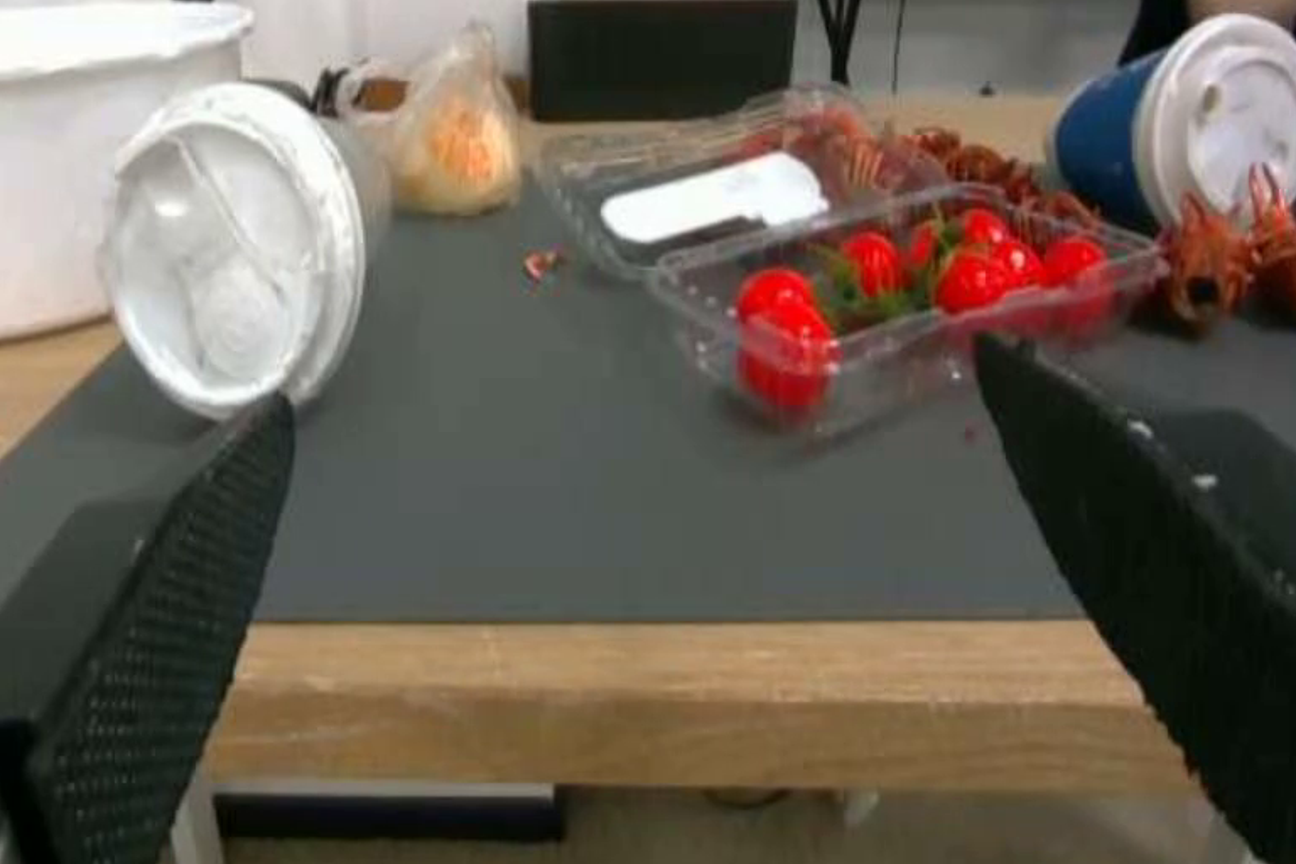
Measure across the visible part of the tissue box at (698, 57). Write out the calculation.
True size ≈ 22.6 cm
Endpoints: (531, 61), (792, 56)
Apparent size = √((792 − 531)² + (61 − 56)²) = 261 px
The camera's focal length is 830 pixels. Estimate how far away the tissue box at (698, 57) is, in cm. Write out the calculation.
Distance from the camera = focal length × true size ÷ apparent size = 830 × 22.6 ÷ 261 = 71.9 cm
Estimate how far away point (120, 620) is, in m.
0.074
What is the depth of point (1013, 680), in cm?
19.4
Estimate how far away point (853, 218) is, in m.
0.382
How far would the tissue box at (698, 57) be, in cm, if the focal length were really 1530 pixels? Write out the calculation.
Distance from the camera = focal length × true size ÷ apparent size = 1530 × 22.6 ÷ 261 = 132.5 cm
